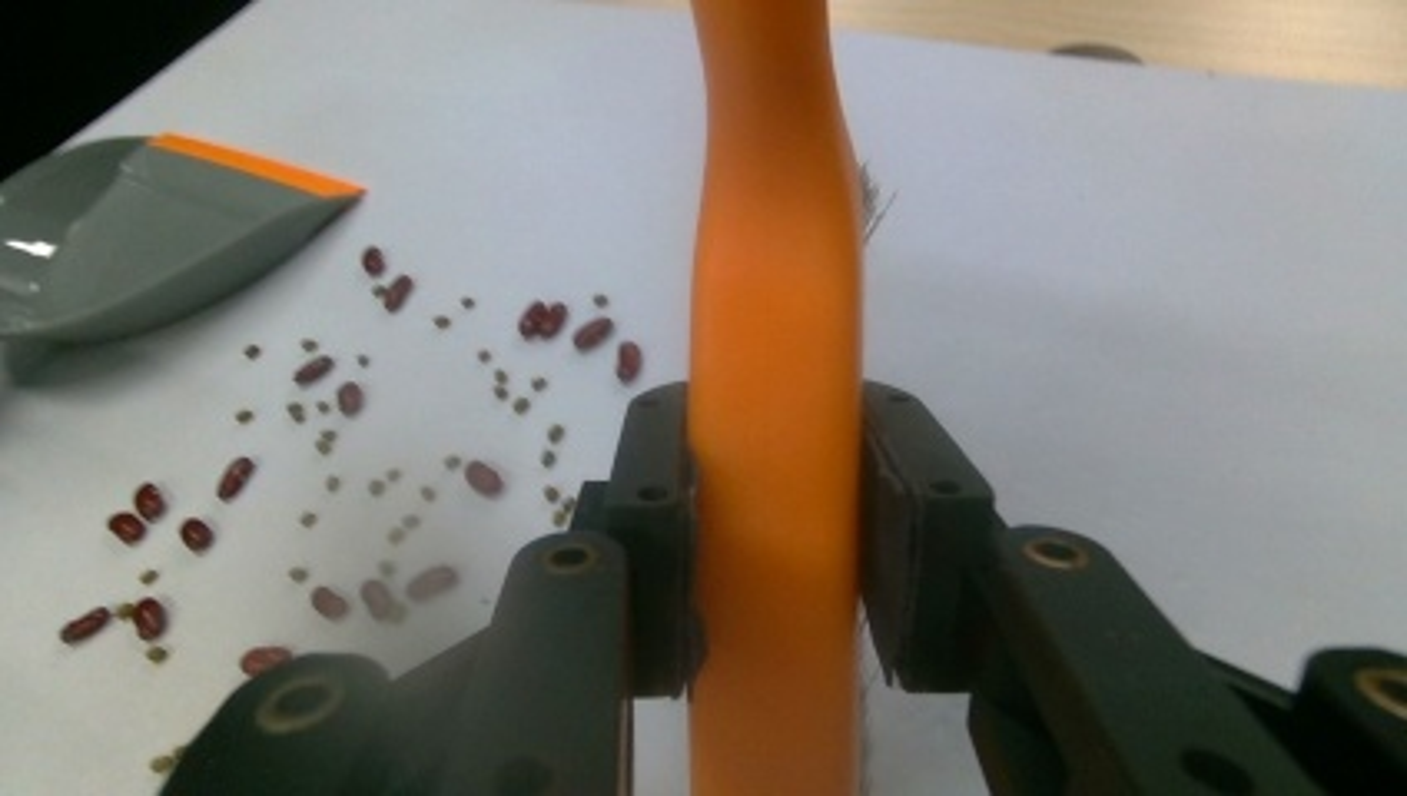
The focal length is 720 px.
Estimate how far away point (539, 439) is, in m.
0.247
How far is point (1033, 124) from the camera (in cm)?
28.6
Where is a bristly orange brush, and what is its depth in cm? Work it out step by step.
Location: (774, 343)
Edge pixels: (688, 397), (857, 398)
Size in pixels = √((857 - 688)² + (398 - 397)²) = 169 px
Physical size ≈ 2.1 cm
Depth = focal length · physical size / size in pixels = 720 · 2.1 / 169 = 8.9 cm
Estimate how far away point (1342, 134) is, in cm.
25.2
